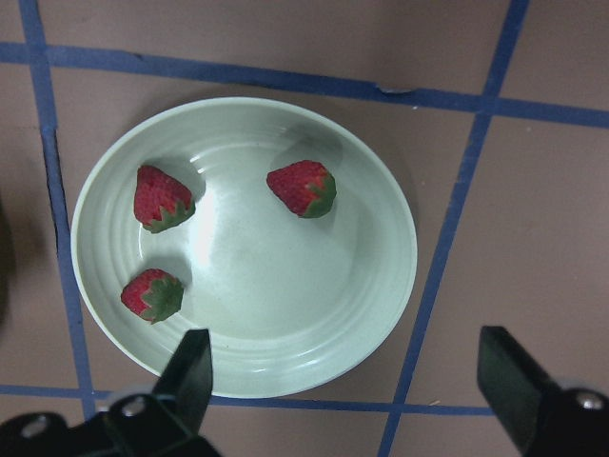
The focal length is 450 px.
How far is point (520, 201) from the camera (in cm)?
27.5
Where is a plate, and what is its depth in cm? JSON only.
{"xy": [276, 286], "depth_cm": 28.5}
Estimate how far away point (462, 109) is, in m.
0.247
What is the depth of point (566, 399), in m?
0.099
